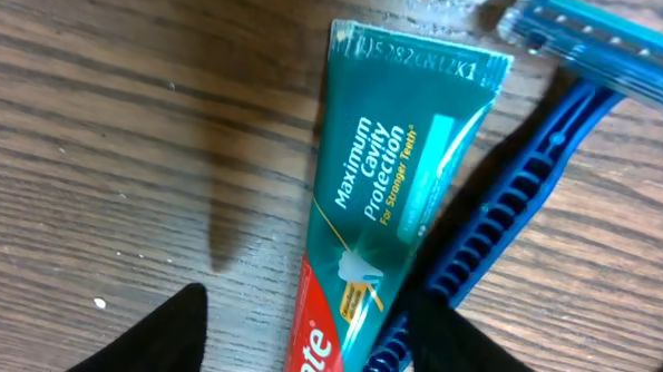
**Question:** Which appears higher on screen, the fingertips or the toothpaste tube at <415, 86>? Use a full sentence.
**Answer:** The toothpaste tube at <415, 86> is higher in the picture.

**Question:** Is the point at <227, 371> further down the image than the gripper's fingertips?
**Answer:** Yes.

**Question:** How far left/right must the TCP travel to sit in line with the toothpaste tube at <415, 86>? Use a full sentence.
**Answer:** With respect to the gripper tips, the lateral displacement of the toothpaste tube at <415, 86> is 2.1 centimeters right.

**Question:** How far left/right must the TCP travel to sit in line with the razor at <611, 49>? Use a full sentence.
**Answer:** With respect to the gripper tips, the lateral displacement of the razor at <611, 49> is 5.6 centimeters right.

